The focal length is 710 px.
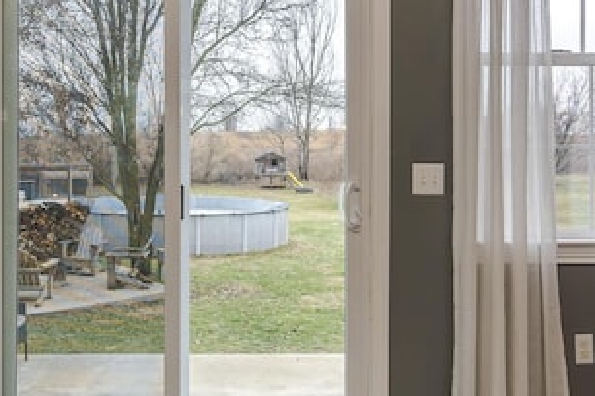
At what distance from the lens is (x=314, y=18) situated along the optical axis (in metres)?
2.89

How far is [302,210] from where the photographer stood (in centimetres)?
293

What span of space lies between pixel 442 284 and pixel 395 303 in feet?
0.65

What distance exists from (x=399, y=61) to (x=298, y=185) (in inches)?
24.8

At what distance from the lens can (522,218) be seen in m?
2.86

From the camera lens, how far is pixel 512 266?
2.89 meters

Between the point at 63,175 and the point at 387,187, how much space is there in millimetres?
1301

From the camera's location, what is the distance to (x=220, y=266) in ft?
9.58

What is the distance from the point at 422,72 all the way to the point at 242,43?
72 centimetres

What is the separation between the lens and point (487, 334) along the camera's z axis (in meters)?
2.88

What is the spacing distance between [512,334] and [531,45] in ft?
3.60

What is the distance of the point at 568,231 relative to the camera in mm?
3139

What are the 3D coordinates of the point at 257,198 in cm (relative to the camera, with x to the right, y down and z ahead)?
(-17, 0, 290)

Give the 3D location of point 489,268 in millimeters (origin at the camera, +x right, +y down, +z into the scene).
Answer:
(702, 261, 2863)

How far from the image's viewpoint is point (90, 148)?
2.80 metres

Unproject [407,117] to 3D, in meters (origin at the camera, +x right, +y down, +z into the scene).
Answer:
(0.42, -0.32, 2.91)

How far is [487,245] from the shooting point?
9.39 ft

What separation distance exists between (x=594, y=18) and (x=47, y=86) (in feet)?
7.37
